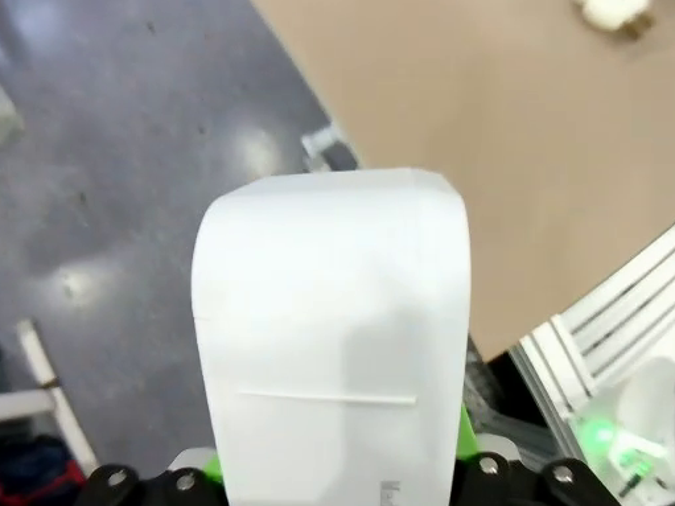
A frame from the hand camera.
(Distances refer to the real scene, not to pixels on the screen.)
- Next, the distance between pixel <71, 449> and pixel <606, 179>.
- Close to 1.426 metres.
- Next, the distance between pixel <78, 185> and pixel <289, 221>.
- Close to 1.507 metres.
- Next, the distance between pixel <496, 214> and pixel <357, 132>.
- Close to 0.136 metres.
